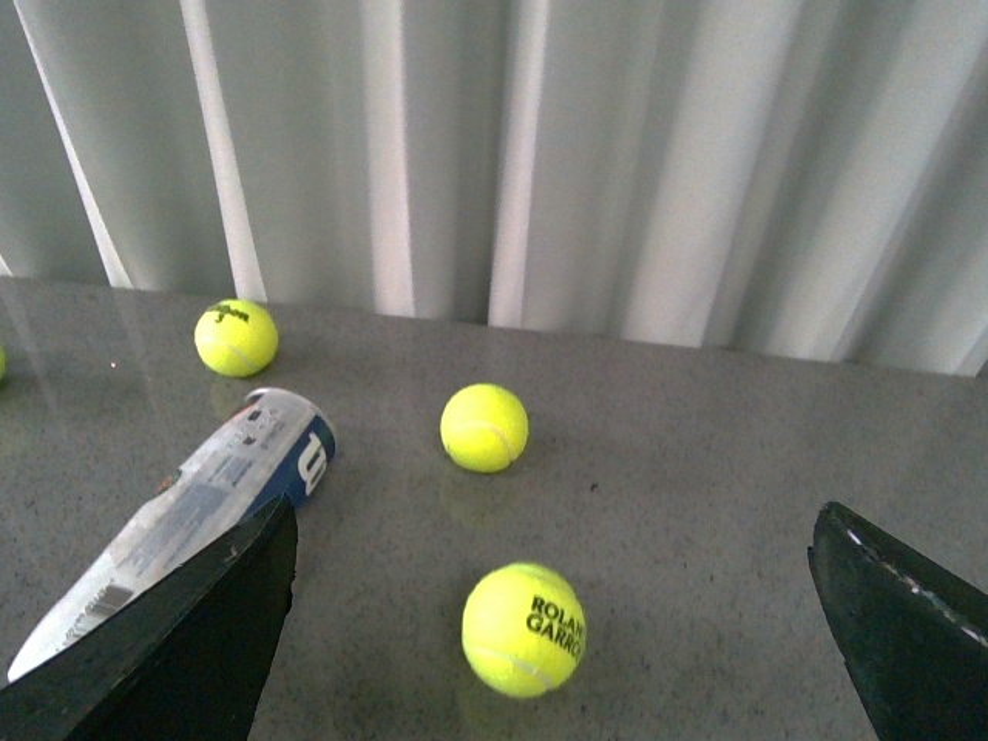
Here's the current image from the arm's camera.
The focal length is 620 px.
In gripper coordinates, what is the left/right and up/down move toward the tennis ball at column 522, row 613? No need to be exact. 0.01m to the right, then 0.19m down
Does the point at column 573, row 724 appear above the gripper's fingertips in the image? no
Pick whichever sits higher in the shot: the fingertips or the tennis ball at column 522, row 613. the fingertips
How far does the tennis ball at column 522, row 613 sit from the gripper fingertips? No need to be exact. 0.23m
